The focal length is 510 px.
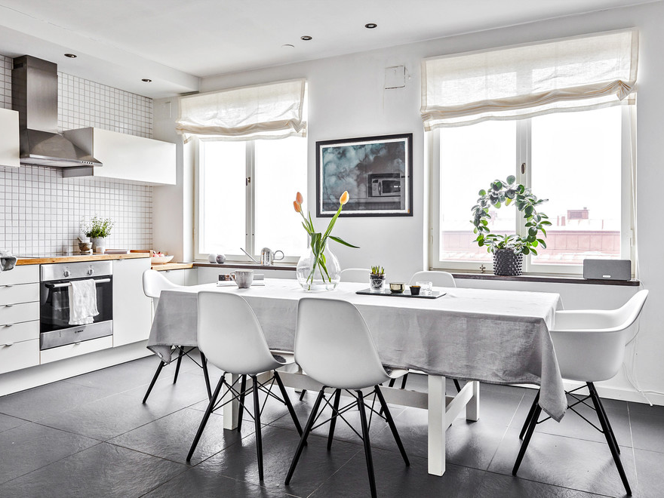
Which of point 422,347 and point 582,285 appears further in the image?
point 582,285

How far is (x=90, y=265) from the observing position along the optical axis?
4.22 meters

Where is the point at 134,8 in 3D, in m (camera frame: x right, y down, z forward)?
(-1.42, -1.73, 3.70)

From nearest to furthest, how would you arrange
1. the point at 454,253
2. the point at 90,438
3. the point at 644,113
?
1. the point at 90,438
2. the point at 644,113
3. the point at 454,253

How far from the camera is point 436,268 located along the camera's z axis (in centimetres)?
438

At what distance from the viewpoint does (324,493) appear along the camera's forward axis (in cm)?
230

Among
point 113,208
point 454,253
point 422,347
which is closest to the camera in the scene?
point 422,347

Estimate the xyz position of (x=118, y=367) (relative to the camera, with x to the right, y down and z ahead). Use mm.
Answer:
(-1848, 1031, 4467)

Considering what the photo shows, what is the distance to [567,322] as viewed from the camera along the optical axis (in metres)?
2.93

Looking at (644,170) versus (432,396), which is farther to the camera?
(644,170)

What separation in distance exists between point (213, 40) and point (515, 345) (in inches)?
138

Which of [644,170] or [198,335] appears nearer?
[198,335]

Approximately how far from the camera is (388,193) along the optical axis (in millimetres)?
4438

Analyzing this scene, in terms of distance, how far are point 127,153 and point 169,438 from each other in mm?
2912

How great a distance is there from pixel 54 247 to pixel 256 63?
2.52 m

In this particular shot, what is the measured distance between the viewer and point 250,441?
2861 mm

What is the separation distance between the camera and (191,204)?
219 inches

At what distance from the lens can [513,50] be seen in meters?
3.91

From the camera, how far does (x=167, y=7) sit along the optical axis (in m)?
3.68

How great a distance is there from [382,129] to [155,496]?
10.8 feet

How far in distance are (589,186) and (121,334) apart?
4018 millimetres

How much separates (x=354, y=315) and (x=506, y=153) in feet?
8.34

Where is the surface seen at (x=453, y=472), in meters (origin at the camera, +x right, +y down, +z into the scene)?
(0.59, 1.09, 2.50)
